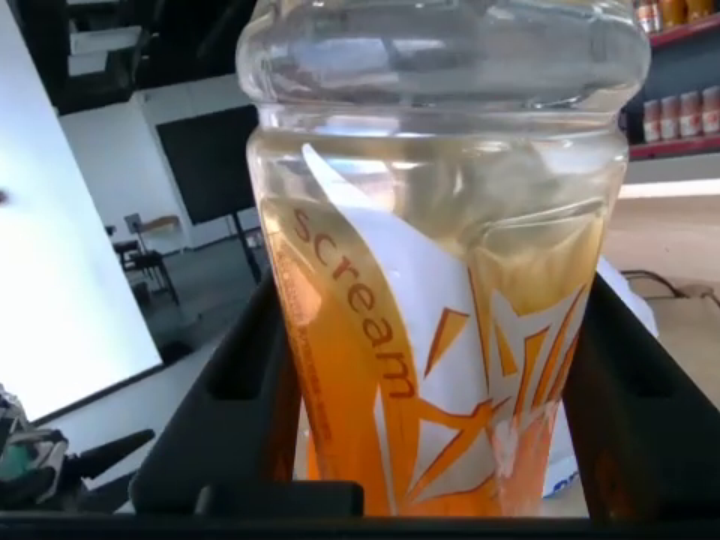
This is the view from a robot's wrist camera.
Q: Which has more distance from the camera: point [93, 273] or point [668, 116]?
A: point [93, 273]
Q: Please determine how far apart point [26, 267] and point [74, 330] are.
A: 44 cm
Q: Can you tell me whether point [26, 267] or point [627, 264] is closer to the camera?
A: point [627, 264]
